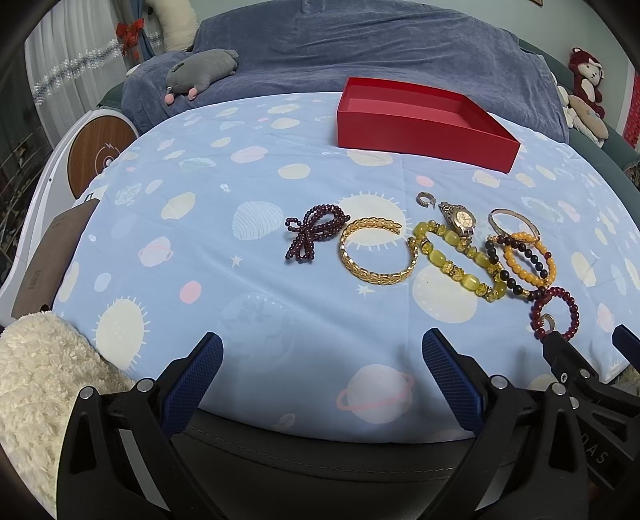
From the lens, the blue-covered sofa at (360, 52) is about 902 millimeters away.
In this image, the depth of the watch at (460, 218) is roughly 178 millimeters.
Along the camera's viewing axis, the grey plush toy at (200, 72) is 789 millimeters out.
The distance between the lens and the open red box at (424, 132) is 240 millimeters.
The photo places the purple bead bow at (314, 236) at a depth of 186 millimeters.
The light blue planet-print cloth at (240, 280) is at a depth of 168 millimeters.
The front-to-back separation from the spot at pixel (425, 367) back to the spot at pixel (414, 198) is 91 millimeters.
